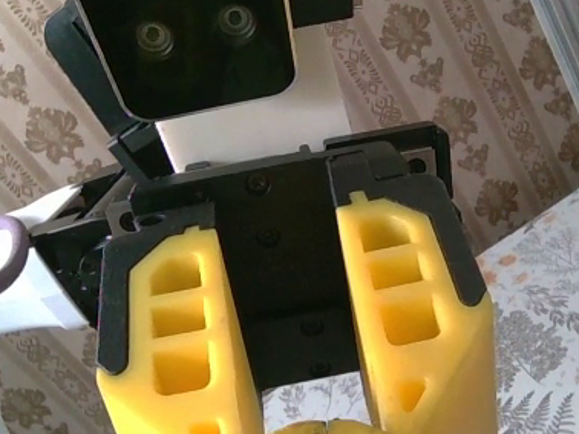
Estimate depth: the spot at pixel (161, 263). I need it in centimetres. The depth is 13.2 centimetres.
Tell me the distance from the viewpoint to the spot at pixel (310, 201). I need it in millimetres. The depth is 157 millimetres.
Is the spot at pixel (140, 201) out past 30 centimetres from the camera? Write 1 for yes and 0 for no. 0
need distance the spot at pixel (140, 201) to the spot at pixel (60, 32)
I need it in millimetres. ~106 millimetres
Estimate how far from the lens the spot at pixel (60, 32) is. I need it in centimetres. It's about 22.4 centimetres away.
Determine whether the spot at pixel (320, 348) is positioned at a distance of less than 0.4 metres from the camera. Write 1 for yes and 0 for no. 1
